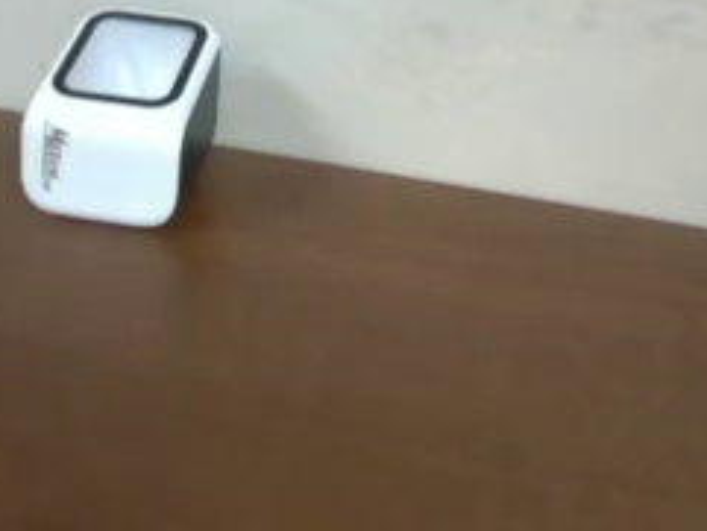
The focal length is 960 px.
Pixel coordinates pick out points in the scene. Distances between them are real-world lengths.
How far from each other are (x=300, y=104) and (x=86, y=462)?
1.072 ft

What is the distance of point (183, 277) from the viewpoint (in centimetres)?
49.5

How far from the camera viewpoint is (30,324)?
0.44 meters

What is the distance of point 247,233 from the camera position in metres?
0.54

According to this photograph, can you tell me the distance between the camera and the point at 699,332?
0.49 m

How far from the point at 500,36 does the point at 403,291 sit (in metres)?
0.18

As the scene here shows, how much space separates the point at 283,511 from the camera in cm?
35.0

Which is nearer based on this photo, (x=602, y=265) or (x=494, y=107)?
(x=602, y=265)

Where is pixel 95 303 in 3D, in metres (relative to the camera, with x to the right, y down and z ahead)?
(-0.126, 0.019, 0.464)

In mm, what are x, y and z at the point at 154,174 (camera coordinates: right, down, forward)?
(-109, -49, 521)

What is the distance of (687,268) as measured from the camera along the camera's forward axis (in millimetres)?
552

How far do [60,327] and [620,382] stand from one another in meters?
0.26

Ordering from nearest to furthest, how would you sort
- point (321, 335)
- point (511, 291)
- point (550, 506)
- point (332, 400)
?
point (550, 506), point (332, 400), point (321, 335), point (511, 291)

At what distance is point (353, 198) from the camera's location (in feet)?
1.96

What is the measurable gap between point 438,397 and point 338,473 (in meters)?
0.07

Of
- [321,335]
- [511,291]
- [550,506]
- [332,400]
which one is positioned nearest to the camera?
[550,506]

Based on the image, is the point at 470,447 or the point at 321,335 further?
the point at 321,335

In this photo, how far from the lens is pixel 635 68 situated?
566 mm

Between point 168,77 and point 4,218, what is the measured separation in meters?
0.12

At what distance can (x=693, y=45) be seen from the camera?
552 millimetres

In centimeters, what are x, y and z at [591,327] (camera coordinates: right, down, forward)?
(12.1, 3.2, 48.6)

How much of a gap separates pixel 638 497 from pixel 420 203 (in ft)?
0.88
